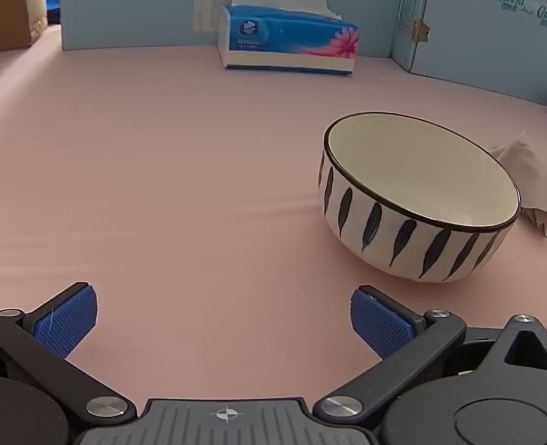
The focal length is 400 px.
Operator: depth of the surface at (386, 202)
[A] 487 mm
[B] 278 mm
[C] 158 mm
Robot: C
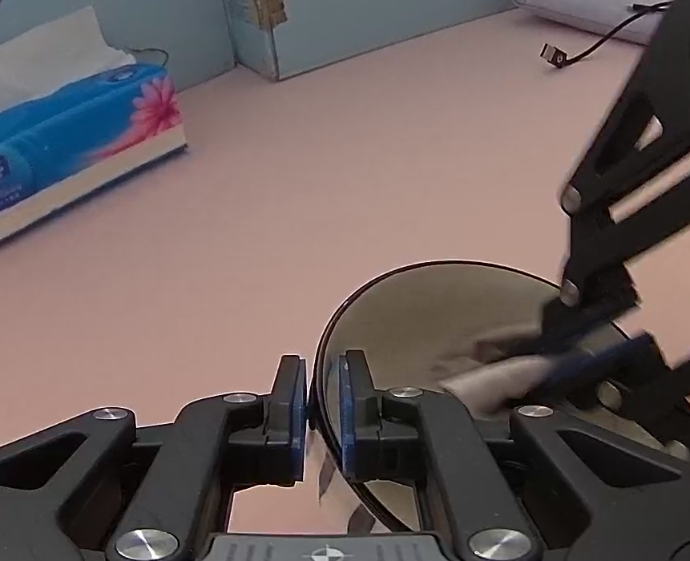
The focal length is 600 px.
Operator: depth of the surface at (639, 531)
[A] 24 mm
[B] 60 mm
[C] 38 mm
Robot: B
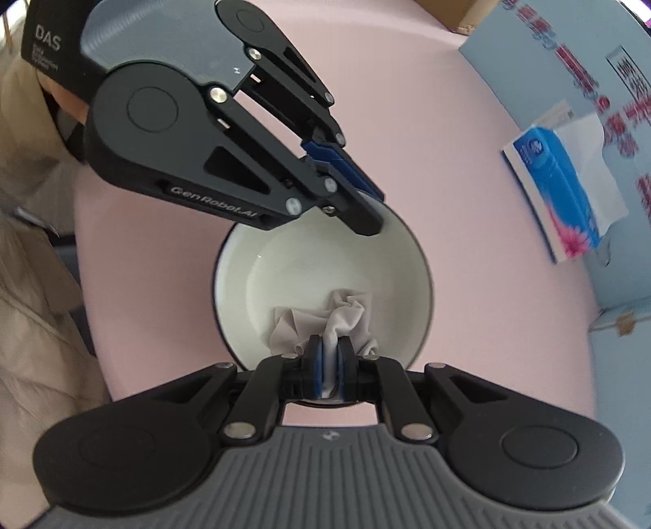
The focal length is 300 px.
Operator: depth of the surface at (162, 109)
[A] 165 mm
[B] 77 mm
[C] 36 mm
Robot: B
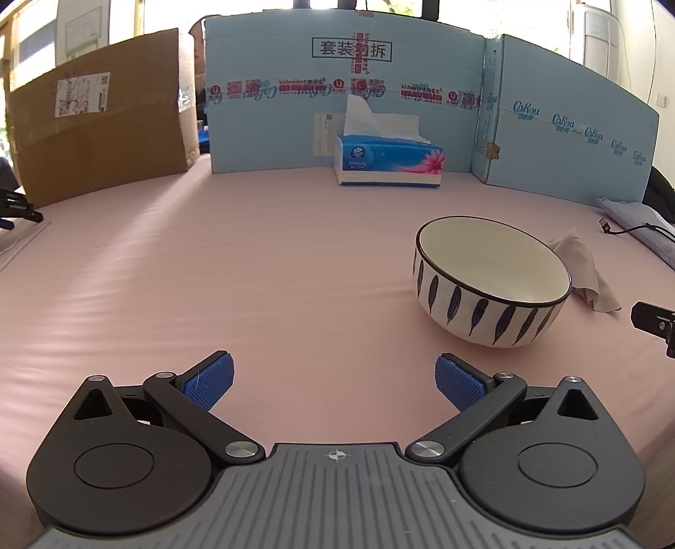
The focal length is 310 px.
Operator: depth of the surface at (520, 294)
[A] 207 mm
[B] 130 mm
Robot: A
